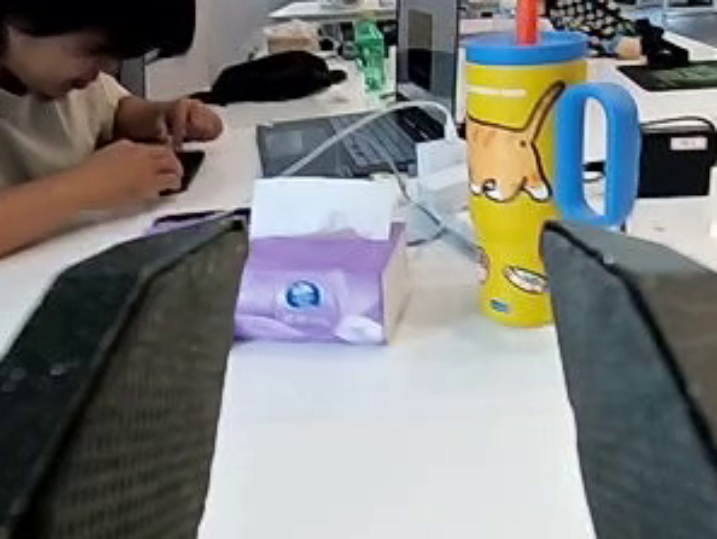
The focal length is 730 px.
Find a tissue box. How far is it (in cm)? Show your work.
Pixel: (312, 288)
Edges: (322, 235), (322, 342)
Apparent size = 342 − 235 = 107 px
Physical size ≈ 7.5 cm
Depth = focal length × physical size / apparent size = 730 × 7.5 / 107 = 51.2 cm
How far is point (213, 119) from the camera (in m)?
1.005
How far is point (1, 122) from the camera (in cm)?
87.3
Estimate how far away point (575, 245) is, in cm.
8.8
